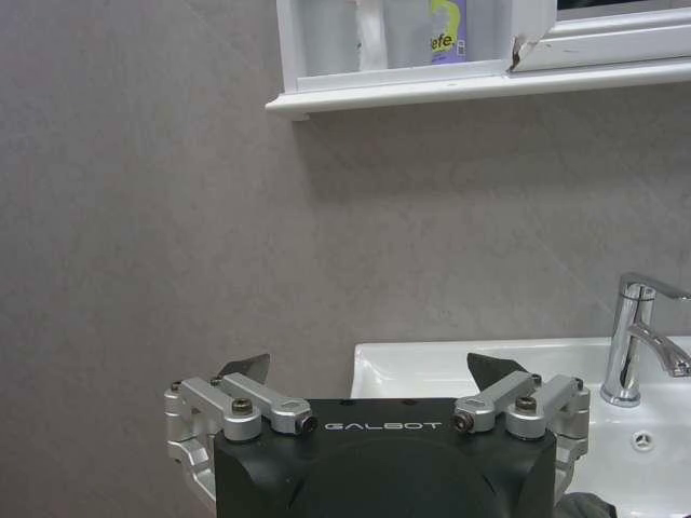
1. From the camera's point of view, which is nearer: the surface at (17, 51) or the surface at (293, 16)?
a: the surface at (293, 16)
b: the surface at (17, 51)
a
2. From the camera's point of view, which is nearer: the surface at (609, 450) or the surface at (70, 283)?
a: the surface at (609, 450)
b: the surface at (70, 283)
a
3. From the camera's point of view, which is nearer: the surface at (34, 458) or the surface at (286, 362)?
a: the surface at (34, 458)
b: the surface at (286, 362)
b
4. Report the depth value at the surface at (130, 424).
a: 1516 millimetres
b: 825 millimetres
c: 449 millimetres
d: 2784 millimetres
b
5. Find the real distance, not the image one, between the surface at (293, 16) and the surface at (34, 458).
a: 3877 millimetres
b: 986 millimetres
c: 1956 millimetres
b
